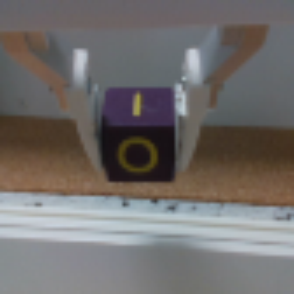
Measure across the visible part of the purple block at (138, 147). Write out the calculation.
Physical span ≈ 5.0 cm
Endpoints: (138, 89), (138, 180)
Apparent span = 180 − 89 = 91 px
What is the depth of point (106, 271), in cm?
22.7
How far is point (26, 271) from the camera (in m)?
0.230
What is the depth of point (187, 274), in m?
0.225
